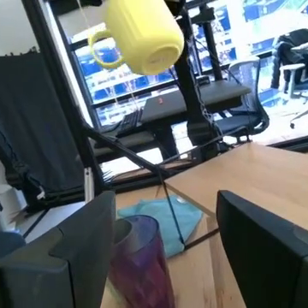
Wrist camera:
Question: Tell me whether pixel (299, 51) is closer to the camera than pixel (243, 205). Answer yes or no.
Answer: no

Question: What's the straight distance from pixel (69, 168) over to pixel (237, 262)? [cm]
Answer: roughly 365cm

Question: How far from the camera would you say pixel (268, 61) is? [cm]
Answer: roughly 354cm

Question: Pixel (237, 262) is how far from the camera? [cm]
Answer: roughly 9cm

